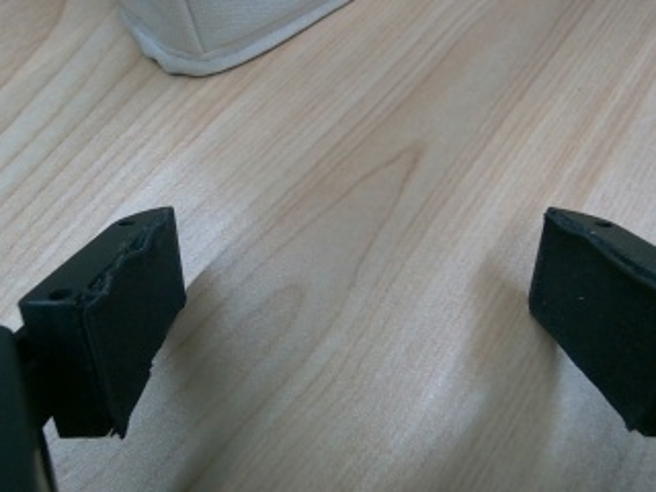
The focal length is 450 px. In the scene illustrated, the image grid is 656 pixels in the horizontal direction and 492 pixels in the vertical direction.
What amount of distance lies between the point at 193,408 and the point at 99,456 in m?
0.020

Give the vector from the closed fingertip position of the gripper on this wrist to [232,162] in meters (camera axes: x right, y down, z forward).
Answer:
(-0.035, -0.024, 0.006)

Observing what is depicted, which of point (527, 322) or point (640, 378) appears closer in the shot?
point (640, 378)

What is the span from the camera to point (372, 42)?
13.6cm

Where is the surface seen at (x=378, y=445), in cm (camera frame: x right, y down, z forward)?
(1.0, 4.1, 9.0)

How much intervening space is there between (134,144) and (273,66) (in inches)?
1.80

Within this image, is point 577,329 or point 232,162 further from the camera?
point 232,162

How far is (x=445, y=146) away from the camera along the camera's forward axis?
12.0 centimetres

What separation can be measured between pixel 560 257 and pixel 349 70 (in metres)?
0.082

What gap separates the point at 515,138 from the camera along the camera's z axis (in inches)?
4.79

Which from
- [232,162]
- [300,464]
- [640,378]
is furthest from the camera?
[232,162]

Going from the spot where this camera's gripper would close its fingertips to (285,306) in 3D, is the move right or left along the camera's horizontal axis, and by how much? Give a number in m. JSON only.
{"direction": "left", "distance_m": 0.019}

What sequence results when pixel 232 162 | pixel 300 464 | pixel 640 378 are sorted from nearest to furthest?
pixel 640 378
pixel 300 464
pixel 232 162

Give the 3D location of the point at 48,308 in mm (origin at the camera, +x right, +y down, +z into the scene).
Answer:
(-37, 8, 59)

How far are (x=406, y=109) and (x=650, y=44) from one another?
0.270ft

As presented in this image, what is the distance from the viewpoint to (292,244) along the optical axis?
10.8cm

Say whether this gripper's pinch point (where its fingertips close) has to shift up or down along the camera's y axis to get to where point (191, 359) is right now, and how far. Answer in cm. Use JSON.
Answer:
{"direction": "down", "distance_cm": 2.3}

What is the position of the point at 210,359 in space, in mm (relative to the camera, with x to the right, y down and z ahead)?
(-26, 25, 97)

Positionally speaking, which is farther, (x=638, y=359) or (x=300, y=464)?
(x=300, y=464)

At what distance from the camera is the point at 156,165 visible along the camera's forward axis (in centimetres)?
11.7

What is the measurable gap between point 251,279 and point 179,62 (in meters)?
0.068

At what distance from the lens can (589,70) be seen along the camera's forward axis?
132 mm

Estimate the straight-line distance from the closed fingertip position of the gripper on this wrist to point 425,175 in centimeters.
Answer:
2.6

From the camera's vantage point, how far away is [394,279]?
105 mm

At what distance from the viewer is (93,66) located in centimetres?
13.0

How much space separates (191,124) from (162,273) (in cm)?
5.5

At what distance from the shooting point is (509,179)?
4.58 inches
